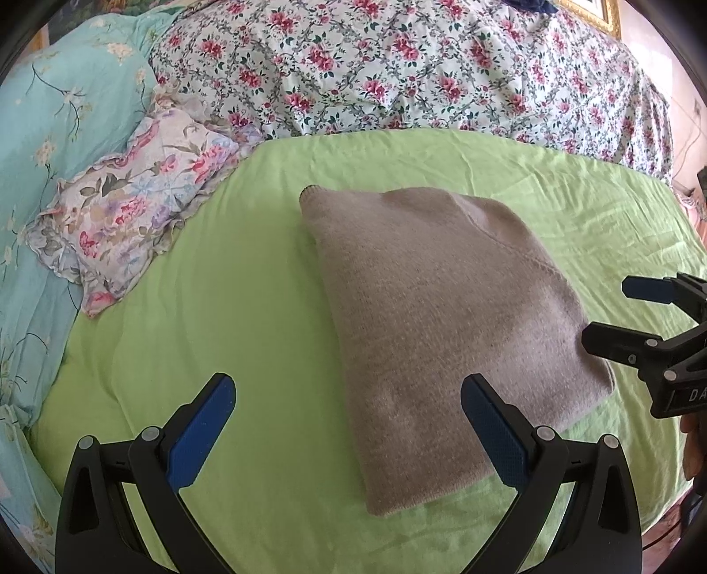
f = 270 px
Q1. What's the camera depth reading for the rose-print quilt located at (419, 66) in cm? Answer in a sentence.
A1. From the viewpoint of this photo, the rose-print quilt located at (419, 66) is 34.7 centimetres away.

Q2. Depth estimate for the spot at (217, 462), please. Measure in cm. Answer in a sentence.
A2. The camera is separated from the spot at (217, 462) by 18.5 centimetres.

Q3. How far is the rose-print quilt located at (419, 66) away from the spot at (171, 253) in cm? Answer in a sentence.
A3. The spot at (171, 253) lies at a distance from the rose-print quilt located at (419, 66) of about 52.7 centimetres.

Q4. Is the spot at (171, 253) more than 60 centimetres from where the picture was taken?
A4. No.

Q5. How far back from the lens is the spot at (320, 477) in cm? Answer in a sentence.
A5. Along the camera's viewing axis, the spot at (320, 477) is 17.7 centimetres out.

